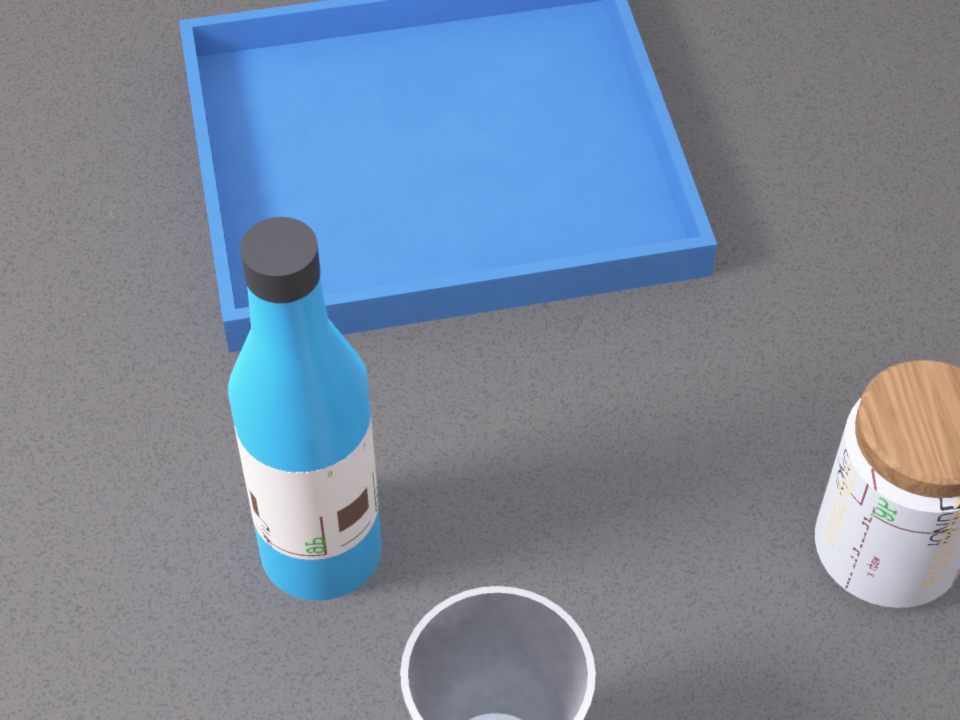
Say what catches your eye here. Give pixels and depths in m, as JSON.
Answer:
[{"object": "bottle", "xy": [303, 423], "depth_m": 0.729}, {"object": "jar", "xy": [897, 489], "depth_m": 0.769}]

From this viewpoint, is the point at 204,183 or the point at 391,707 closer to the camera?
the point at 391,707

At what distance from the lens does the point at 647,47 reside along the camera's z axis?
3.516 feet

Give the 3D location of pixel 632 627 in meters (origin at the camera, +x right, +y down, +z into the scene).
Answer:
(0.073, 0.128, 0.837)

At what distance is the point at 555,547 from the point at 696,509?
75 mm

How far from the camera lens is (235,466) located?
35.08 inches

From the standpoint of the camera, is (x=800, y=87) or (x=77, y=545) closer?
(x=77, y=545)

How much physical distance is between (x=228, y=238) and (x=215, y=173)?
50 millimetres

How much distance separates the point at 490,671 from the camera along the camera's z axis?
78.1 cm

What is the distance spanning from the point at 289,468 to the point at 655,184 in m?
0.343

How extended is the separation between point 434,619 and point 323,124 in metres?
0.392

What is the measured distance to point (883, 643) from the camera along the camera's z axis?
2.732 feet

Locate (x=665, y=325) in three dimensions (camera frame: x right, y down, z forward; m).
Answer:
(0.100, -0.019, 0.945)

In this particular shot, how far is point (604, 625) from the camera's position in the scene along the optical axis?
2.750 feet

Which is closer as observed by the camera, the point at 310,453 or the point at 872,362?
the point at 310,453

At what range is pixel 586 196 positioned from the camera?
0.996 meters

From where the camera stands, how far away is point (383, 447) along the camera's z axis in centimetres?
89.8

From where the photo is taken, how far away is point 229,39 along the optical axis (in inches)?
41.56
